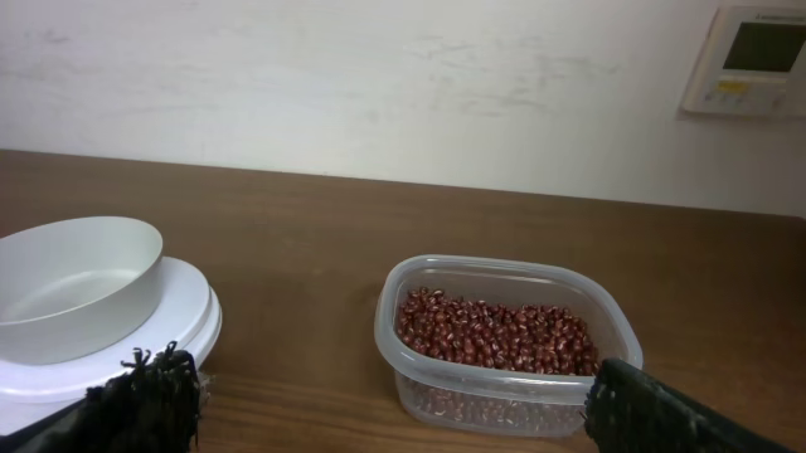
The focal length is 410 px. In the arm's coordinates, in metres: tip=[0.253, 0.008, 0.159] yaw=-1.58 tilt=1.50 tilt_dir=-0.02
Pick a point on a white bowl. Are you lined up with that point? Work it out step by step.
White bowl: at (79, 285)
Going straight down, the gripper lands: below the picture
Offset right in the picture ≈ -0.241 m
Offset up in the picture ≈ 0.183 m
Picture right, in the arm's axes = (cos(yaw), sin(yaw)) = (cos(-1.58), sin(-1.58)) = (-0.009, -1.000)
Picture up, in the arm's axes = (-sin(yaw), cos(yaw)) = (1.000, -0.009)
Move = offset right × picture right + offset up × picture up = -0.241 × (-0.009, -1.000) + 0.183 × (1.000, -0.009) = (0.185, 0.239) m
Target = tip + move = (0.253, 0.008) + (0.185, 0.239) = (0.438, 0.247) m
Length of the move = √(0.185² + 0.239²) = 0.302 m
Lined up (within 0.02 m)? 0.302 ≥ 0.02, so no
